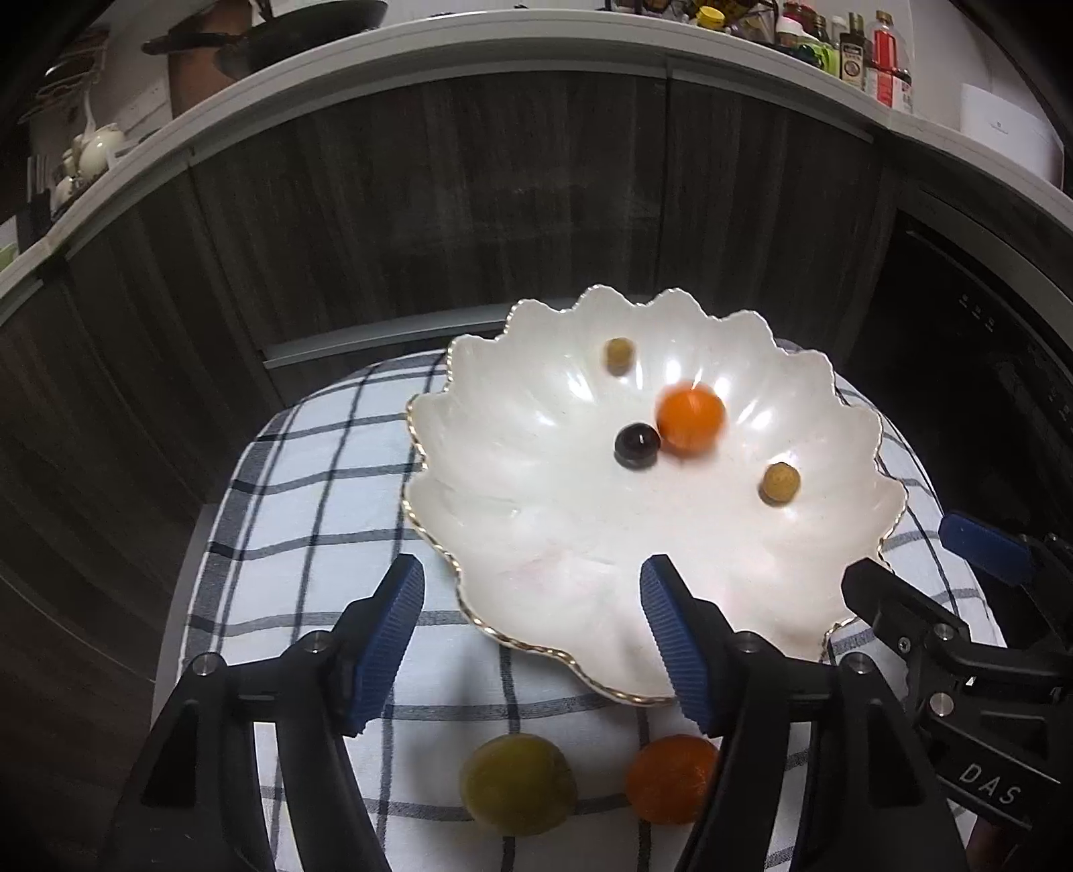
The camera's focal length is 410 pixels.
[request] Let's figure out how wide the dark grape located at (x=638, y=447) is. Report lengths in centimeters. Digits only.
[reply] 2.9
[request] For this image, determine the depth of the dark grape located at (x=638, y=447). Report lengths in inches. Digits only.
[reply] 9.8
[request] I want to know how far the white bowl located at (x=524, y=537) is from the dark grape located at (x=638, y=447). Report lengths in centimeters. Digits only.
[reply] 8.9
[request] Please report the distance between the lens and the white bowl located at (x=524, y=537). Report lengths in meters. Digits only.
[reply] 0.227
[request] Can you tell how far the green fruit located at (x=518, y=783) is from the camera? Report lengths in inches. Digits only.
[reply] 4.6
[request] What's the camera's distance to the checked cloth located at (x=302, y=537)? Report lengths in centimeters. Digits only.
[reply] 23.7
